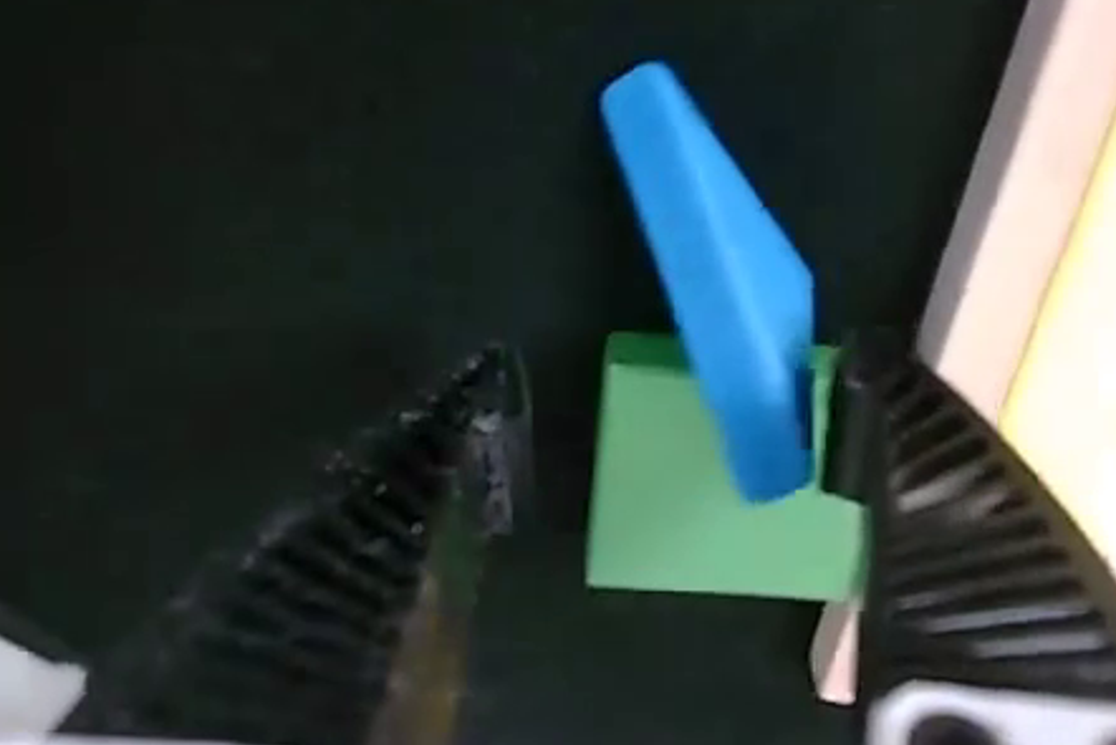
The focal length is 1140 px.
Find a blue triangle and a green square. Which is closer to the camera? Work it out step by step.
Blue triangle: pixel (738, 284), depth ≈ 12.1 cm
Green square: pixel (670, 524), depth ≈ 14.3 cm
Depths: 12.1 < 14.3
Answer: blue triangle
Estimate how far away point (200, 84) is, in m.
0.127
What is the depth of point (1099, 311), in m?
0.138
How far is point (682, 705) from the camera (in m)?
0.173
